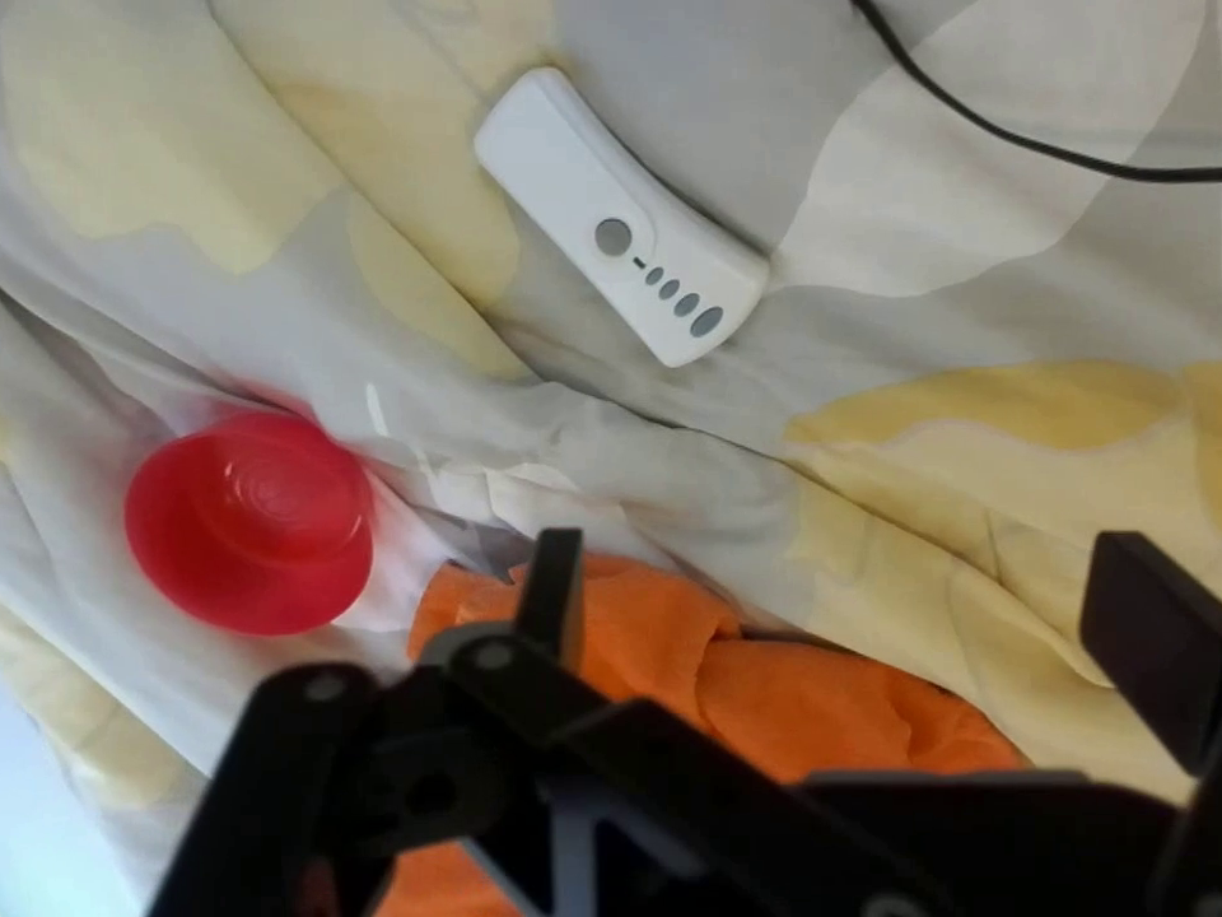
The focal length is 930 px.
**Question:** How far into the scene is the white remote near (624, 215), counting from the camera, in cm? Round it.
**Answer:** 37 centimetres

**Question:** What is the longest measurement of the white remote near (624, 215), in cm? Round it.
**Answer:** 13 centimetres

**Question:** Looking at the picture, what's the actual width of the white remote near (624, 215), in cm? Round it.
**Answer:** 5 centimetres

